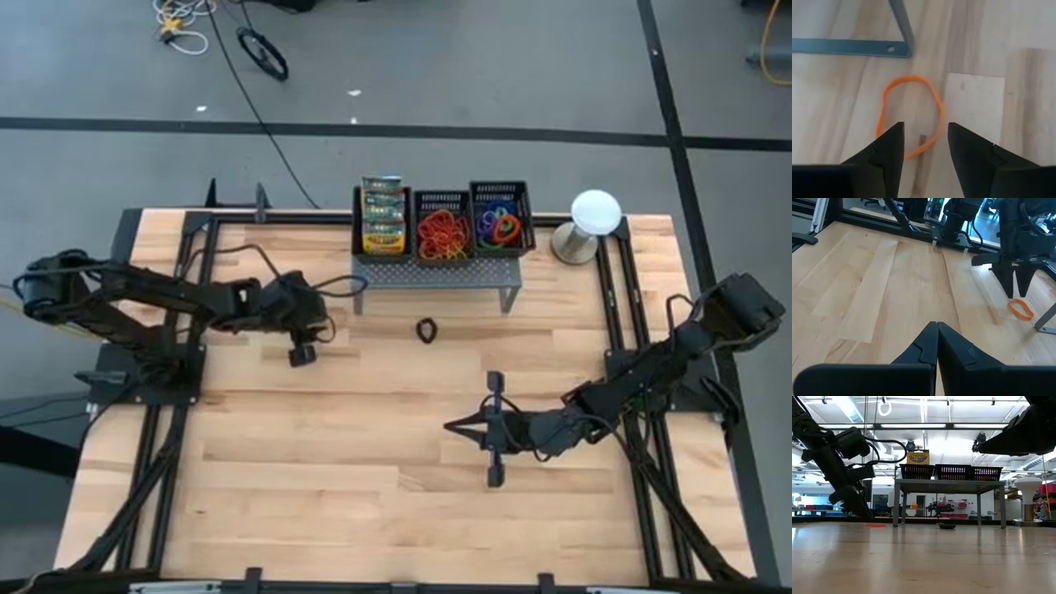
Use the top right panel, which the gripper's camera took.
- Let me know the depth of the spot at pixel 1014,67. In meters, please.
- 0.135 m
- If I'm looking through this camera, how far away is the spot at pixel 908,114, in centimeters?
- 13.6 cm
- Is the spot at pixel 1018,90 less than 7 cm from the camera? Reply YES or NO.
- NO
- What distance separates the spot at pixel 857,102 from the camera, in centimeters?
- 14.6 cm
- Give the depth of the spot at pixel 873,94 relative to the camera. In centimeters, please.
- 14.5 cm
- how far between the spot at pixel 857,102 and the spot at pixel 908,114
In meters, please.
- 0.046 m
